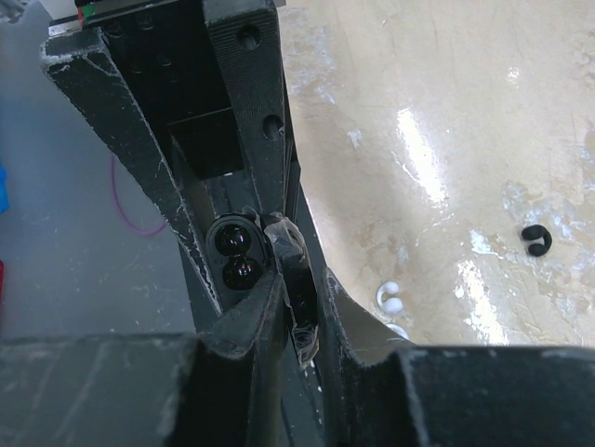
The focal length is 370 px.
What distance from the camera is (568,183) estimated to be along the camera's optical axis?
1.046 feet

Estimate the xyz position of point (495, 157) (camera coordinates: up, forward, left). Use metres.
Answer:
(0.067, 0.340, -0.178)

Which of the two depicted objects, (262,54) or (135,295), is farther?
(135,295)

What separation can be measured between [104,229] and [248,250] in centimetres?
35.5

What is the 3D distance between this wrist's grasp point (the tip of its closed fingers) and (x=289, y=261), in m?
0.019

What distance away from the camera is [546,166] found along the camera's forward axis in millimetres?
326

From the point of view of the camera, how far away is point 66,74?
0.363 ft

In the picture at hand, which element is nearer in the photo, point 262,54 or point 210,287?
point 262,54

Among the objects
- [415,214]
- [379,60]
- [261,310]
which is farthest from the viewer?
[379,60]

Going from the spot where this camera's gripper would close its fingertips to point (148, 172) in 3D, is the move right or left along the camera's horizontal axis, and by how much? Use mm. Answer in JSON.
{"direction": "left", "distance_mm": 57}

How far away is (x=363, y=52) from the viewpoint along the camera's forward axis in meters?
0.396

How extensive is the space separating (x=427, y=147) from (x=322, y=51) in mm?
165

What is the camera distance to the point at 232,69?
120 mm

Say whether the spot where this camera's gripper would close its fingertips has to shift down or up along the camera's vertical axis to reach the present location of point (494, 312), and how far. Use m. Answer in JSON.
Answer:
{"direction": "down", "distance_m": 0.054}

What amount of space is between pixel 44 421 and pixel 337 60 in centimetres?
42.8

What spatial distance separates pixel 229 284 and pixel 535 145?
31.8 cm

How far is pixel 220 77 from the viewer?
141 mm

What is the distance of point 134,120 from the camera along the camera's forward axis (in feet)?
0.409

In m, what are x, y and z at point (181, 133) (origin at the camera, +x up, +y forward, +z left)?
(0.041, 0.157, 0.053)

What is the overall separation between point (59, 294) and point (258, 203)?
1.323 feet

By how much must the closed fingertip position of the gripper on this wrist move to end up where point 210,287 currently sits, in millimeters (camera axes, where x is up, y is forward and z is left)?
(-7, 6, 39)

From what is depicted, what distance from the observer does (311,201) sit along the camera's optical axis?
0.378 metres

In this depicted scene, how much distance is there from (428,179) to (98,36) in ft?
0.994

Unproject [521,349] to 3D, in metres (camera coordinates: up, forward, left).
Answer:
(-0.011, 0.033, -0.020)

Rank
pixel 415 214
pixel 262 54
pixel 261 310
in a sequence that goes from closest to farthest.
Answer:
pixel 261 310 → pixel 262 54 → pixel 415 214

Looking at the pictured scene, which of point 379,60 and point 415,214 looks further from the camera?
point 379,60

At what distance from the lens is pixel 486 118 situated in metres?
0.348
